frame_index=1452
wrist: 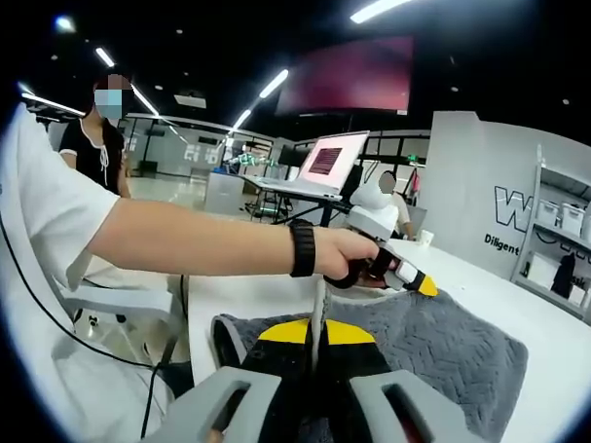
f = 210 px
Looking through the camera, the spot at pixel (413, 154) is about 11 feet away.
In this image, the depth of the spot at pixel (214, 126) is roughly 18 feet.
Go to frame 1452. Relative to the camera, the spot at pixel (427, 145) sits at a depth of 10 feet.
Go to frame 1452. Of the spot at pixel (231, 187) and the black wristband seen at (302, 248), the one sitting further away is the spot at pixel (231, 187).
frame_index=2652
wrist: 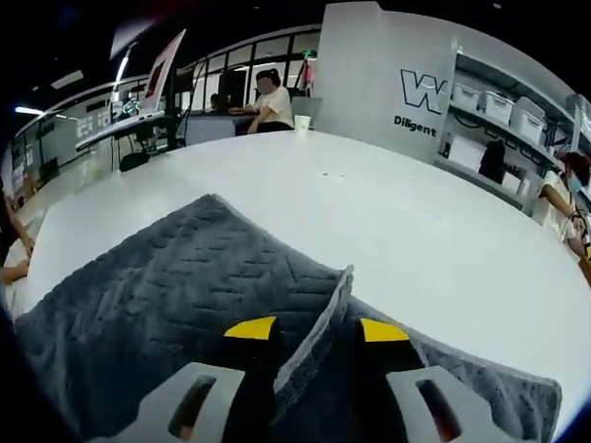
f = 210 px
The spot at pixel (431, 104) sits 6 feet from the camera.
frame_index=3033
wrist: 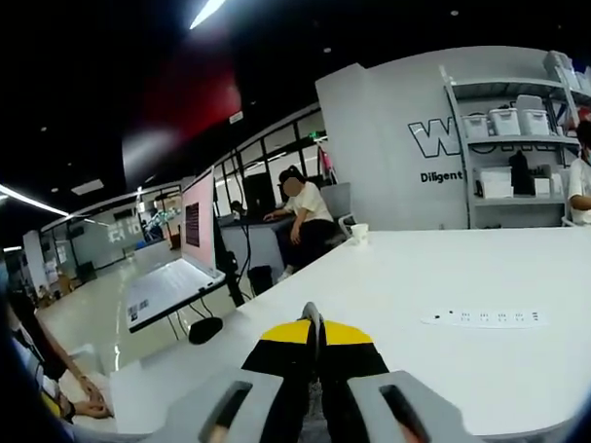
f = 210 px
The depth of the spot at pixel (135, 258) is 9 feet.
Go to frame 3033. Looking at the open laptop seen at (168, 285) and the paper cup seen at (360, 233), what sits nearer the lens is the open laptop.
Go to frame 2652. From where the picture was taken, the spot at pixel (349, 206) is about 1 foot away.
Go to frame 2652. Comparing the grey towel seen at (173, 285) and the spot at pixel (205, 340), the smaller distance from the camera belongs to the spot at pixel (205, 340).
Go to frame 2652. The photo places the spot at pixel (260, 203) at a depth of 1 foot.
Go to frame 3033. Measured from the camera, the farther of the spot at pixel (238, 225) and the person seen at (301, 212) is the spot at pixel (238, 225).
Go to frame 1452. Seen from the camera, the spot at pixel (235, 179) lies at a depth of 11 feet.
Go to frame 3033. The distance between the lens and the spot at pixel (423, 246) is 2 feet.
